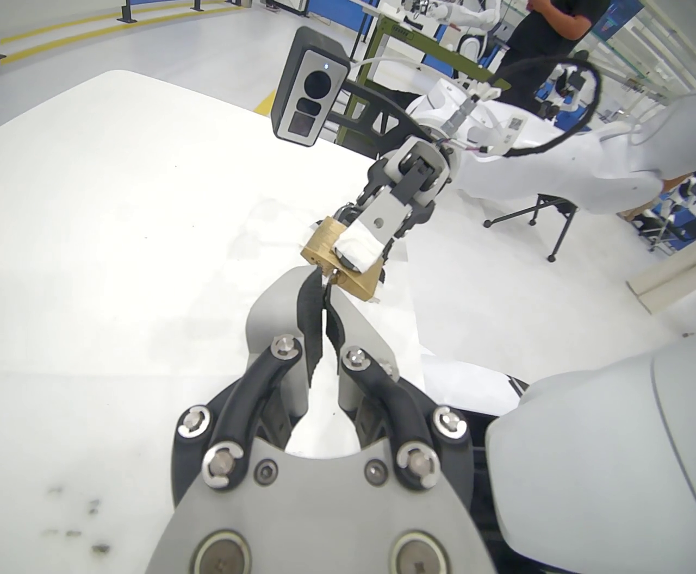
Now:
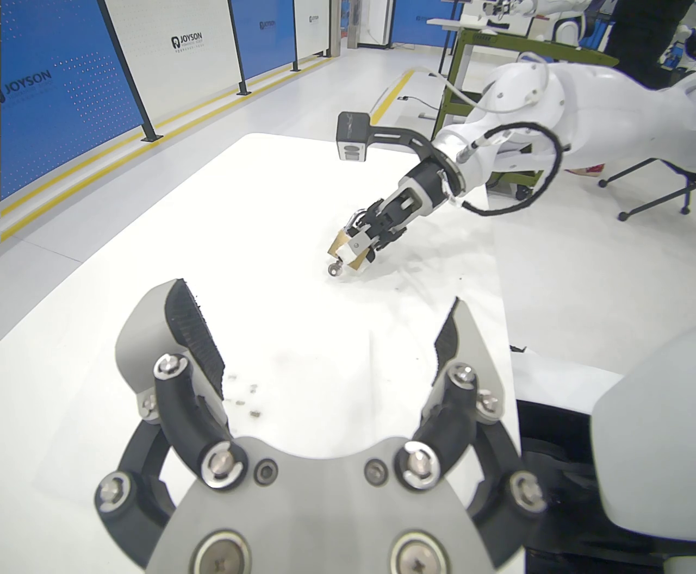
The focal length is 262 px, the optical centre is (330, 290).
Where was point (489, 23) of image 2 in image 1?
[406, 19]
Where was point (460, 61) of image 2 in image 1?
[376, 50]
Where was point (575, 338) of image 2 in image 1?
[448, 327]
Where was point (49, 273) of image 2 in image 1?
out of view
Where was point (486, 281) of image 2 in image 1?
[403, 303]
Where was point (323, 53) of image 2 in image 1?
[232, 0]
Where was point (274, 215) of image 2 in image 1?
[139, 195]
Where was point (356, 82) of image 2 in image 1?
[267, 41]
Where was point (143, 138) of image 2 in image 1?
out of view
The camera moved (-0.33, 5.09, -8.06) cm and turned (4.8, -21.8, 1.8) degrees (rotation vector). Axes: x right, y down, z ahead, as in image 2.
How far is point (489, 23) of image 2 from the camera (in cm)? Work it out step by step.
Match in image 1: (406, 19)
Lens distortion: too large to triangulate
Depth ≈ 154.8 cm
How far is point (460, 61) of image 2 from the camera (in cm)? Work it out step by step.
Match in image 1: (376, 50)
Lens distortion: too large to triangulate
Depth ≈ 126.1 cm
